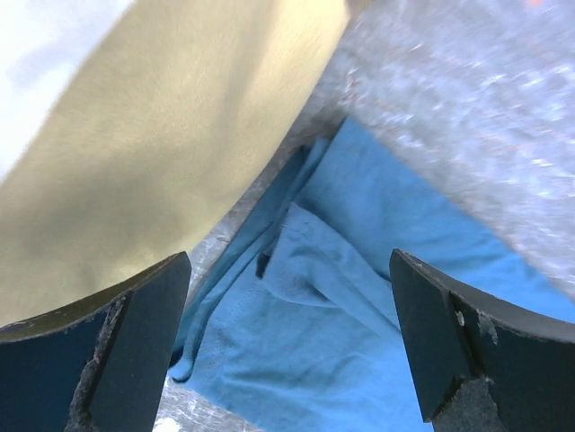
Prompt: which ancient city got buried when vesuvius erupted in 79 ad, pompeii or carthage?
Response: pompeii

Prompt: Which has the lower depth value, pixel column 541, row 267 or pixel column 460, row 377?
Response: Pixel column 460, row 377.

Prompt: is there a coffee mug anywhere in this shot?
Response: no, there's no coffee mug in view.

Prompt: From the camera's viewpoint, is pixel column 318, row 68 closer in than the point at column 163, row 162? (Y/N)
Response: N.

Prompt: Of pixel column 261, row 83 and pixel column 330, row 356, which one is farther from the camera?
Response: Pixel column 330, row 356.

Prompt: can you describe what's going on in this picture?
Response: a rumpled, folded piece of blue fabric is lying on a speckled grey surface. a large tan sheet-like thing takes up the upper left, with a pale white area in the corner. two dark gripper fingers come in from the bottom edges.

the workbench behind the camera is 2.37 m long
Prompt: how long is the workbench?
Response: 2.37 m

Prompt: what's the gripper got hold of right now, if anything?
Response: it doesn't look like it's holding anything, as its fingers are spread wide apart with blue fabric in view between them.

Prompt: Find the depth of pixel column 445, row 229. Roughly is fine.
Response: About 0.25 m.

